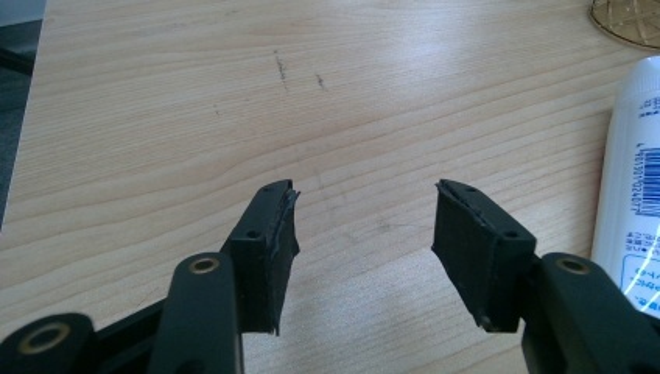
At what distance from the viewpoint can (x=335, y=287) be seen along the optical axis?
14.0 cm

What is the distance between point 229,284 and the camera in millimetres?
64

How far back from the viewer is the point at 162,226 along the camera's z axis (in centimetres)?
15.6

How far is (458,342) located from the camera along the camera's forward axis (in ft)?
0.418

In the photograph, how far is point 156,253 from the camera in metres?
0.149

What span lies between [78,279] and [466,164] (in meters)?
0.186

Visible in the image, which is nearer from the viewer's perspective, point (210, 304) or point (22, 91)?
point (210, 304)

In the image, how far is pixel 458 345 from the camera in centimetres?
12.7

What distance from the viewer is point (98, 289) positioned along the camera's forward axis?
0.463 ft

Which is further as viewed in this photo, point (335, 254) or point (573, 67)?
point (573, 67)

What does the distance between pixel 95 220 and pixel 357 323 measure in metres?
0.130

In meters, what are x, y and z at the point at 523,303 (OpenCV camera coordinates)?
(0.042, 0.025, 0.073)

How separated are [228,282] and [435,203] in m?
0.118

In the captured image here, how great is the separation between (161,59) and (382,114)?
14.9 centimetres

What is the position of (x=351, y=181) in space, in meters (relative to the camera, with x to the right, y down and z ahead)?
(0.010, -0.003, 0.167)

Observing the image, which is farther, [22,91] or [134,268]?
[22,91]

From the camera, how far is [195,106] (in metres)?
0.197
